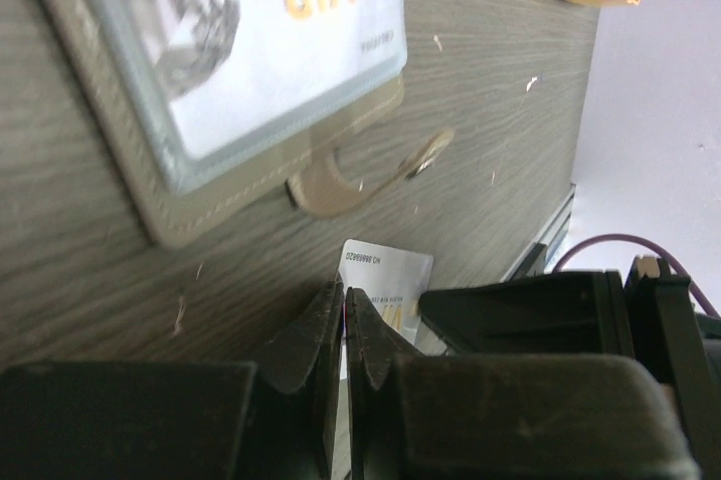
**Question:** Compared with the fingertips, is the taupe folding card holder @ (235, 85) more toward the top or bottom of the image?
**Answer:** top

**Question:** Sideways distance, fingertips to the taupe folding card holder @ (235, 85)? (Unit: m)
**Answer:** left 0.020

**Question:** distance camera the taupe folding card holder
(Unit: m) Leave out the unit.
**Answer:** 0.088

